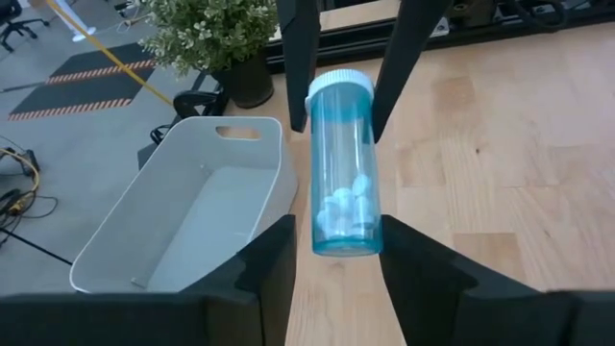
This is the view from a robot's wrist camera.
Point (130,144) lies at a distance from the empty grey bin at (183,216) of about 1.969 meters.
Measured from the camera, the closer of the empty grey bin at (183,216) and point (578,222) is point (578,222).
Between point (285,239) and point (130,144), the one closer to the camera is point (285,239).
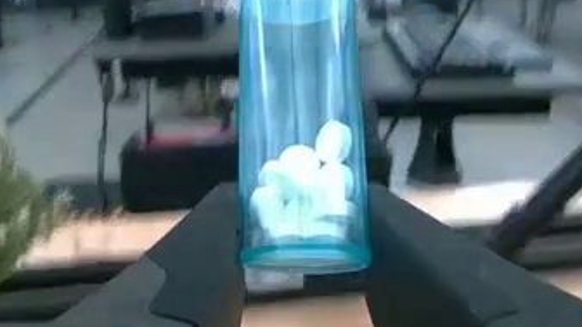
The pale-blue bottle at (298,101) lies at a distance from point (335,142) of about 0.010 meters.
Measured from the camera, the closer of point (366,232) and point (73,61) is point (366,232).
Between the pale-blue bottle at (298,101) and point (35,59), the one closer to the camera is the pale-blue bottle at (298,101).
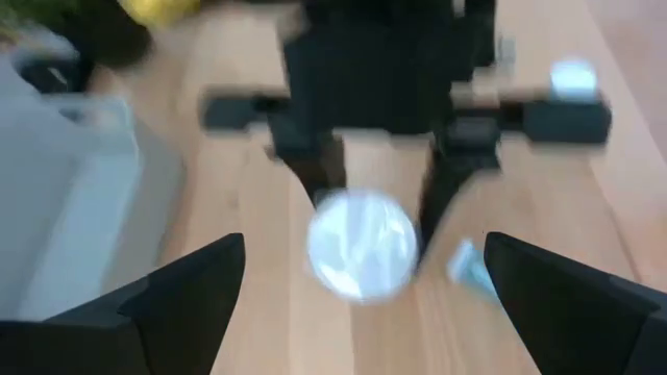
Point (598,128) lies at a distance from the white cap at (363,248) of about 0.102 meters.
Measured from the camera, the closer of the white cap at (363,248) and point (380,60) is point (380,60).
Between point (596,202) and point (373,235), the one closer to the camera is point (373,235).
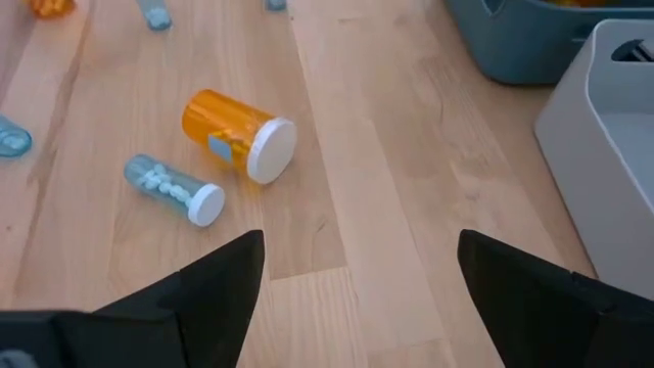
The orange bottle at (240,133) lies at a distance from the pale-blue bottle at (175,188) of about 0.053 meters.
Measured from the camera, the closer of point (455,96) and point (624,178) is point (624,178).
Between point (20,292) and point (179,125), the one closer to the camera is point (20,292).
